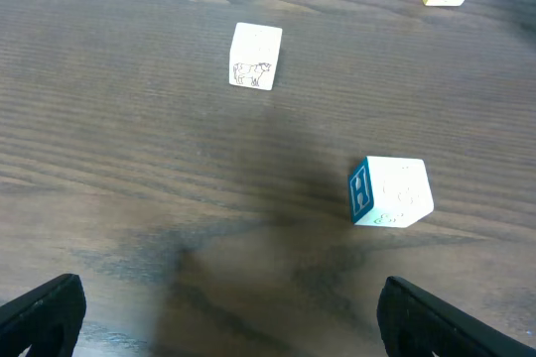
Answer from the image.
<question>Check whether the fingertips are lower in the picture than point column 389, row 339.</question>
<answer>No.</answer>
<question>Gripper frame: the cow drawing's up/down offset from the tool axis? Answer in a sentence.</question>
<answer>In the gripper's frame, the cow drawing's up/down displacement from the approach line is 43 millimetres up.</answer>
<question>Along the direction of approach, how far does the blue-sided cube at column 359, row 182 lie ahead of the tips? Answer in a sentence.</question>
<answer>The blue-sided cube at column 359, row 182 lies ahead of the gripper tips, along the gripper axis, by 89 millimetres.</answer>
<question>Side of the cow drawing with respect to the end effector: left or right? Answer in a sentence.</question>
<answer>Horizontally, the cow drawing is offset from the gripper to the right.</answer>
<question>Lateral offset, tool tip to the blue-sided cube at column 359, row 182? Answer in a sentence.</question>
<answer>Relative to the jaws, the side-to-side position of the blue-sided cube at column 359, row 182 is 74 millimetres right.</answer>
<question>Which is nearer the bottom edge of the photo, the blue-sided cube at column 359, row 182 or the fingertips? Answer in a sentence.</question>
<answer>The fingertips are nearer the bottom of the photo than the blue-sided cube at column 359, row 182.</answer>
